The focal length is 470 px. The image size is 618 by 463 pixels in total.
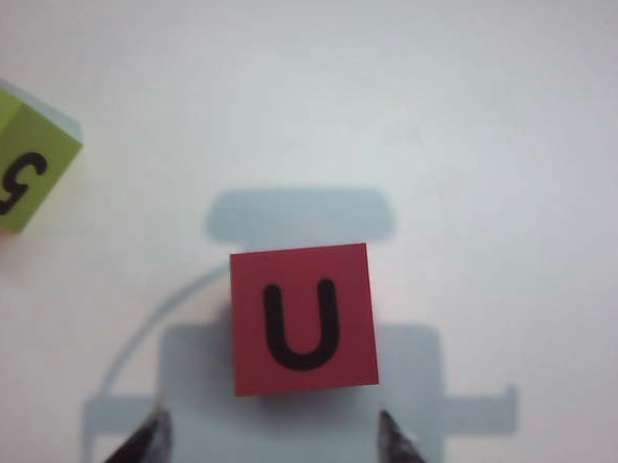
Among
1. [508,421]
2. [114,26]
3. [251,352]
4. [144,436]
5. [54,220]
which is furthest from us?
[114,26]

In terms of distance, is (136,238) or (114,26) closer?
(136,238)

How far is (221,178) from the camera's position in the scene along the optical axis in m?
0.233

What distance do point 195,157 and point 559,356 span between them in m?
0.195

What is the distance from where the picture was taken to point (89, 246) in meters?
0.228

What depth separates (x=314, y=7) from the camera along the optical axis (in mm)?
251

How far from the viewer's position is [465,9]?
0.249 metres

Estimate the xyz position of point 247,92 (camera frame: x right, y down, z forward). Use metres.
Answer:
(-0.031, -0.071, 0.242)

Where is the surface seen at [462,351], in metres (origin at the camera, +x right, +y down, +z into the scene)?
(0.070, 0.055, 0.215)

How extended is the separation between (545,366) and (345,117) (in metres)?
0.151

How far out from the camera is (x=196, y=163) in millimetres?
235

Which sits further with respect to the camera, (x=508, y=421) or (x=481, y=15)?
(x=481, y=15)

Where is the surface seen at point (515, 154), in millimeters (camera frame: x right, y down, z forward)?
(102, -38, 233)

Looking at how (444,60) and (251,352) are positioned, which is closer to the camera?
(251,352)

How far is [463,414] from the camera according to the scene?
8.28 inches

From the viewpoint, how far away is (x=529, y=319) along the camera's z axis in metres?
0.218

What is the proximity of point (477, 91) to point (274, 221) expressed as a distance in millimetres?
122

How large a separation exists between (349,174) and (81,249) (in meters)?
0.133

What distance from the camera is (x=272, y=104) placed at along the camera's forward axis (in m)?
0.240

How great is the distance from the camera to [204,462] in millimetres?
208

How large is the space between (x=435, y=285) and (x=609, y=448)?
10.3 cm

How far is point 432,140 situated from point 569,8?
10.5 centimetres

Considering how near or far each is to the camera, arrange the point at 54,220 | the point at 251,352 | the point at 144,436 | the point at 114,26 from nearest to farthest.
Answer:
the point at 144,436, the point at 251,352, the point at 54,220, the point at 114,26
